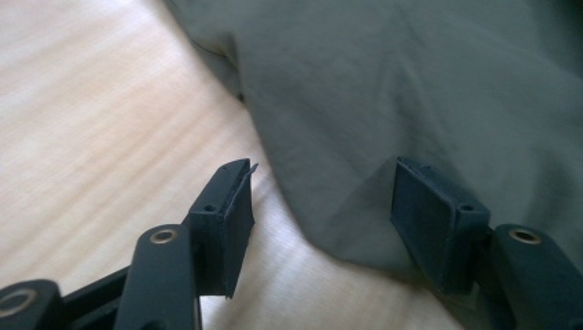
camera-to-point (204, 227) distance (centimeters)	6.8
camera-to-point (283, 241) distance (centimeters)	10.8
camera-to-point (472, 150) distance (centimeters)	10.0
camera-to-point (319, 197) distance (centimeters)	9.5
